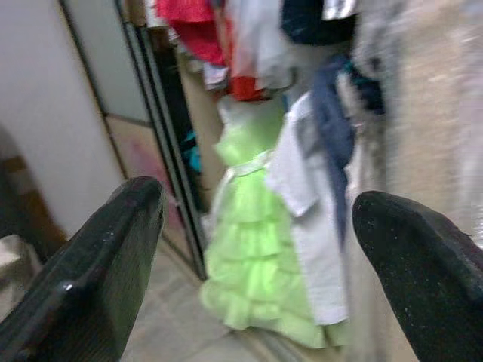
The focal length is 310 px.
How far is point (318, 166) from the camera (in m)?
0.55
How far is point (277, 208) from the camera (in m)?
0.70
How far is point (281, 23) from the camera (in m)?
0.45
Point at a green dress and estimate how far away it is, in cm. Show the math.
Position in the image: (253, 288)
Endpoints: (226, 131), (265, 328)
Span in the image = sqrt((265 - 226)^2 + (328 - 131)^2) = 201 px
True span ≈ 51.2 cm
Distance = focal length * true span / span in the image = 310 * 51.2 / 201 = 79.0 cm
